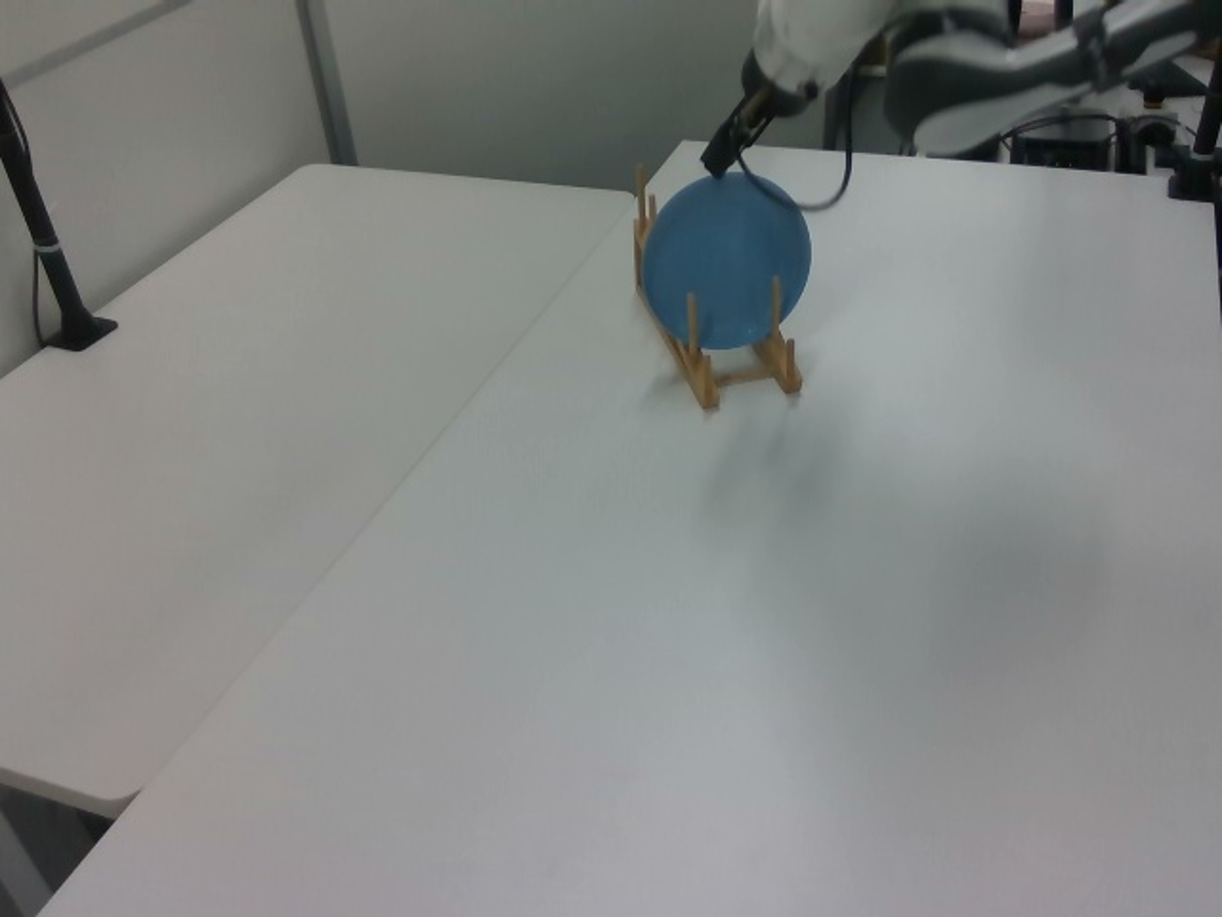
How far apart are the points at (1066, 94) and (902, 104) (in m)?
0.122
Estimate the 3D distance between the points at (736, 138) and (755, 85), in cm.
5.1
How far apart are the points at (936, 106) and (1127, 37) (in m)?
0.138
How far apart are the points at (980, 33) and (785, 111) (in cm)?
21.0
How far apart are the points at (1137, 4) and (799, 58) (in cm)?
26.0
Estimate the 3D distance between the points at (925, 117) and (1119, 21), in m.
0.148
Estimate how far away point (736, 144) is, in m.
1.081
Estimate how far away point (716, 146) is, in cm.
109.9
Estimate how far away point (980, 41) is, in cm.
89.1
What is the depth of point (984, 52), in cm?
88.7
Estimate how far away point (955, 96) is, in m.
0.889
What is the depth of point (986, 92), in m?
0.884
